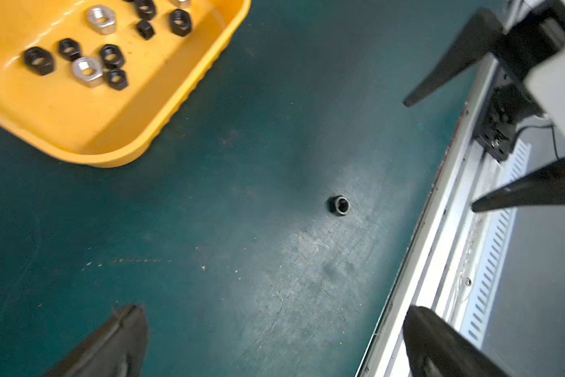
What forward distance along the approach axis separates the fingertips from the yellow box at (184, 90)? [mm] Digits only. 175
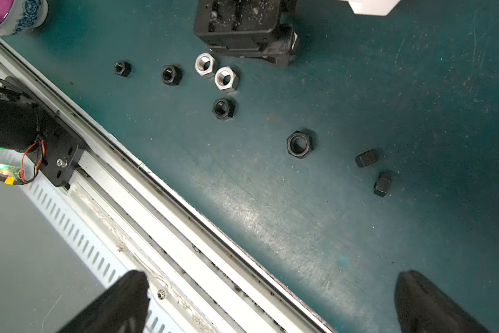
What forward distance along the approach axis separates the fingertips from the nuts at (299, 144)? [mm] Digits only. 174
